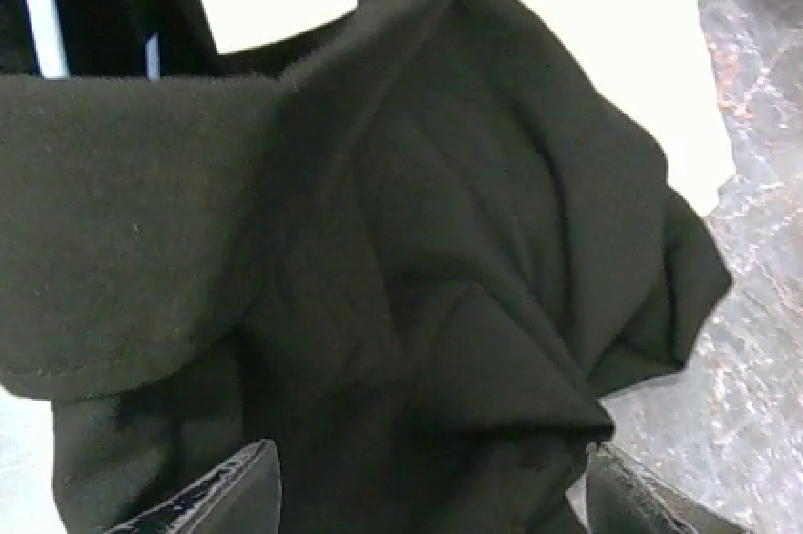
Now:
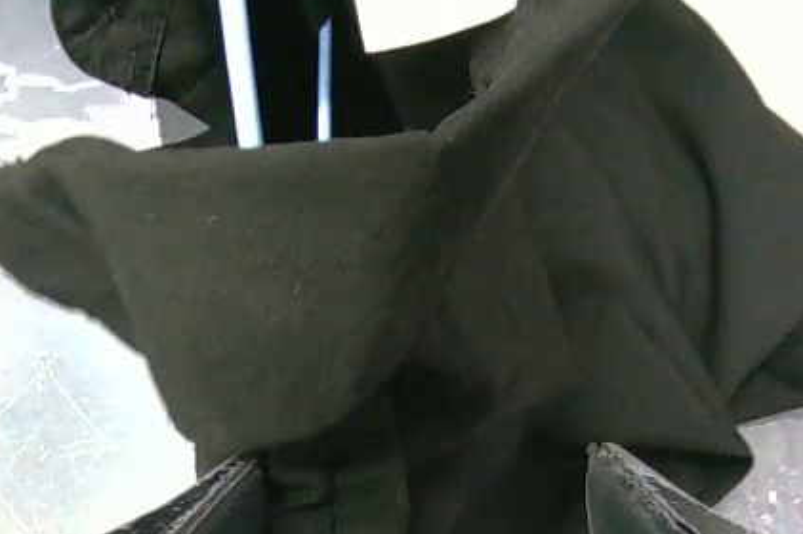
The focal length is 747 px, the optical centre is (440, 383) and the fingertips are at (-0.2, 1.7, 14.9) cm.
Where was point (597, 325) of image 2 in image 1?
[453, 306]
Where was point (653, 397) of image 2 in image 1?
[514, 374]
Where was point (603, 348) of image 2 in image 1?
[458, 327]
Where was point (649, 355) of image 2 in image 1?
[509, 334]
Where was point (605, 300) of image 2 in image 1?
[460, 282]
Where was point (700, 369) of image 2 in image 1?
[561, 345]
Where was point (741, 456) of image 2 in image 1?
[603, 426]
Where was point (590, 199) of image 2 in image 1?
[435, 186]
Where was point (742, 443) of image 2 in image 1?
[605, 413]
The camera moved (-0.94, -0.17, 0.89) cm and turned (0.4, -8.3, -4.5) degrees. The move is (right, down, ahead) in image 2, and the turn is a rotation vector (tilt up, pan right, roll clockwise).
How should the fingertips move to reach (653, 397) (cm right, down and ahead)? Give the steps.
Same point in image 1: (514, 374)
Lens distortion: small
With the camera's turn undone = (514, 374) rotated by (-0.4, 8.3, 4.5) degrees = (626, 389)
Disparity in x = 626 - 653 = -27 px
Pixels from centre = 626 - 440 = 186 px
Depth = (focal length × move right - pixels from centre × move ahead) / disparity = (747 × (-0.94) - 186 × 0.89) / (-27) = (-702.18 - 165.54) / (-27) = -867.72 / (-27) = 32.1 cm
Right of the camera = (x - centre x) × depth / focal length = (653 - 440) × 32.1 / 747 = 9.2 cm
Down from the camera = (y - centre y) × depth / focal length = (397 - 383) × 32.1 / 747 = 0.6 cm
Offset = (right, down, depth) - fingertips = (9.2, 0.6, 32.1) - (-0.2, 1.7, 14.9) = (9.4, -1.1, 17.2) cm
Would closing now pinch that exact spot? no
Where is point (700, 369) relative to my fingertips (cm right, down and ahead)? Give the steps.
Same point in image 1: (561, 345)
Lens distortion: small, but the parallax is too slight for a reliable depth
Estimated depth ≈ 33.2 cm
Right of the camera = (x - centre x) × depth / focal length = (700 - 440) × 33.2 / 747 = 11.6 cm
Down from the camera = (y - centre y) × depth / focal length = (369 - 383) × 33.2 / 747 = -0.6 cm
Offset = (right, down, depth) - fingertips = (11.6, -0.6, 33.2) - (-0.2, 1.7, 14.9) = (11.8, -2.3, 18.3) cm
Would closing now pinch that exact spot? no
